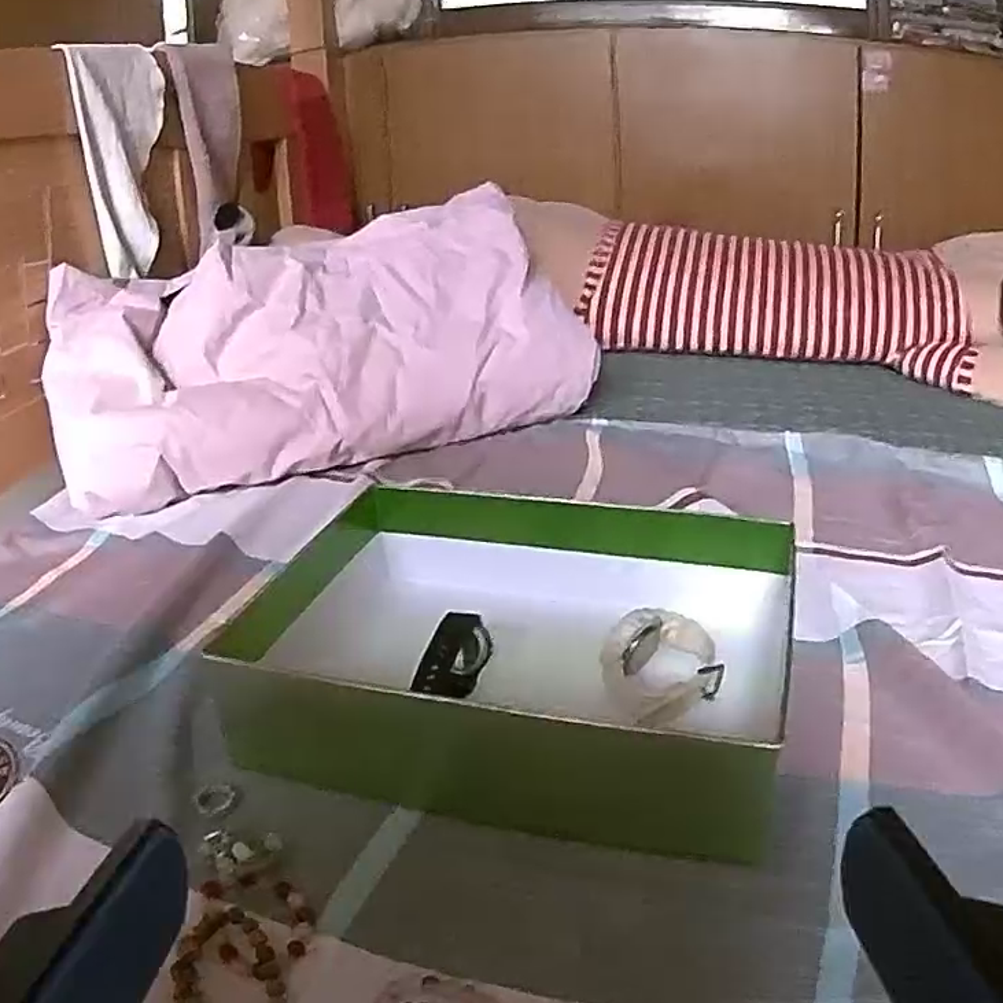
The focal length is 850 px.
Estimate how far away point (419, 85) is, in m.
1.193
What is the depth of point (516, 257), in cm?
83.3
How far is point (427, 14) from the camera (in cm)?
117.5
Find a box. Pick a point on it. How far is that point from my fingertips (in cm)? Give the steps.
Where the fingertips would meet: at (527, 820), depth ≈ 12.9 cm
Box: at (460, 552), depth ≈ 54.9 cm
Forward = object depth - fingertip depth = 54.9 - 12.9 = 42.0 cm
Right of the fingertips ≈ -4.0 cm
Down from the fingertips ≈ -6.0 cm
Total distance = √(forward² + right² + down²) = √(42.0² + (-4.0)² + (-6.0)²) = 42.6 cm
